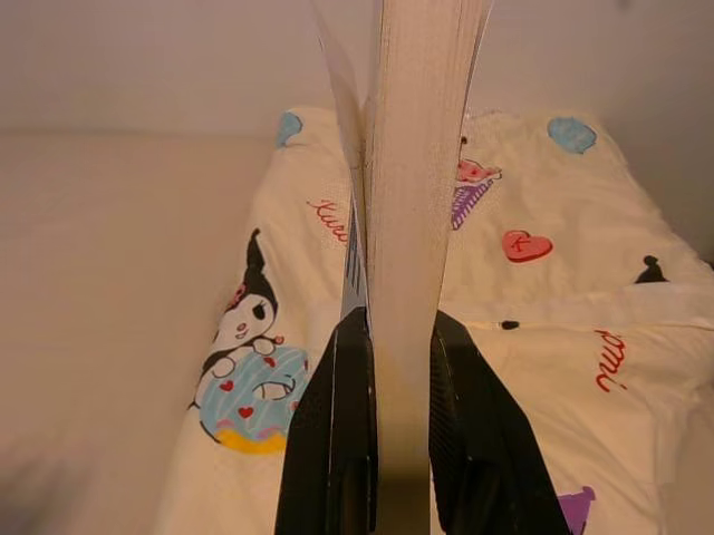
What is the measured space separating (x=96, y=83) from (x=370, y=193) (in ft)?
3.332

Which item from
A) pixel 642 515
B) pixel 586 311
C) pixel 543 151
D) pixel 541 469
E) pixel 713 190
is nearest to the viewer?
pixel 541 469

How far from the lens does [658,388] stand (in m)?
0.467

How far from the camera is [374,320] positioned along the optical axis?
7.7cm

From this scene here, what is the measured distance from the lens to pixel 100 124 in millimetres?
945

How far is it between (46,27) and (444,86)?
103.8 cm

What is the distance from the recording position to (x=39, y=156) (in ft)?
2.868

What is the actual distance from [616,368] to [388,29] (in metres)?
0.492

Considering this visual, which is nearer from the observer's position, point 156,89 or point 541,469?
point 541,469

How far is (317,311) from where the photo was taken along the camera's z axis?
53.0cm

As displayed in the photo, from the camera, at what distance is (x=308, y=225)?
671mm

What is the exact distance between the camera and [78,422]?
1.554 ft

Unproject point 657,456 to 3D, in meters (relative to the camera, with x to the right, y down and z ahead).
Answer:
(0.285, 0.182, 0.427)

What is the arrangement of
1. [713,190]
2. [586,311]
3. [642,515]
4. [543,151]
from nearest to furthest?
1. [642,515]
2. [586,311]
3. [543,151]
4. [713,190]

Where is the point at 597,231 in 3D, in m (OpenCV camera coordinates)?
(0.366, -0.048, 0.684)

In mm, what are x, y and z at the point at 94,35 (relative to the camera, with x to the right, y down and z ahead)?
(-478, -420, 836)

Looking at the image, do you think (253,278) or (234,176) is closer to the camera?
(253,278)

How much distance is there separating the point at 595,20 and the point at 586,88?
11.8 cm

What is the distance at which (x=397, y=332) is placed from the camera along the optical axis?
7.7cm

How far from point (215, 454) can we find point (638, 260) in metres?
0.594

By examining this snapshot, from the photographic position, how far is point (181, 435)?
438 millimetres

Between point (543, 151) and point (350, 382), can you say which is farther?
point (543, 151)

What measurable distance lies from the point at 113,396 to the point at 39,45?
735mm
